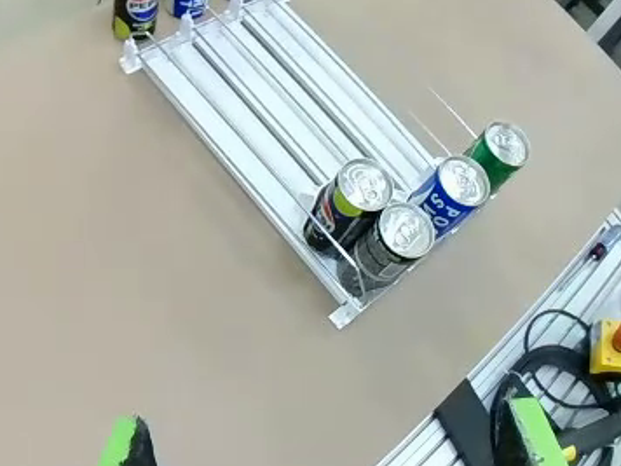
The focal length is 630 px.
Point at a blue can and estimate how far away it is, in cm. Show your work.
Position in the image: (456, 189)
Edges: (433, 170), (468, 213)
Size in pixels = √((468 - 433)² + (213 - 170)²) = 55 px
Actual size ≈ 5.0 cm
Depth = focal length × actual size / size in pixels = 630 × 5.0 / 55 = 57.3 cm
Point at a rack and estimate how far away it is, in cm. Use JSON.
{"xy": [266, 93], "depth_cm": 70.3}
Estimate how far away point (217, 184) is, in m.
0.647
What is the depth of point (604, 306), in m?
0.899
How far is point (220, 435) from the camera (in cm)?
54.7
